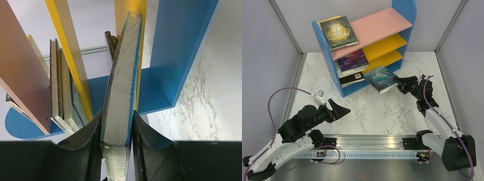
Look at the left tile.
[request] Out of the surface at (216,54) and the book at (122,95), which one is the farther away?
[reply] the surface at (216,54)
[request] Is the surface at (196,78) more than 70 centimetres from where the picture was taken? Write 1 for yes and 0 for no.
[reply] 0
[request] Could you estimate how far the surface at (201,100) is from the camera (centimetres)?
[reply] 35.6 centimetres
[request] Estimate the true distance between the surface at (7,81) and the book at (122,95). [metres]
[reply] 0.275 metres
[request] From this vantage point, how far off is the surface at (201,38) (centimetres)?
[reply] 31.0 centimetres
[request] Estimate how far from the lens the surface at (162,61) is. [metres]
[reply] 0.493 metres
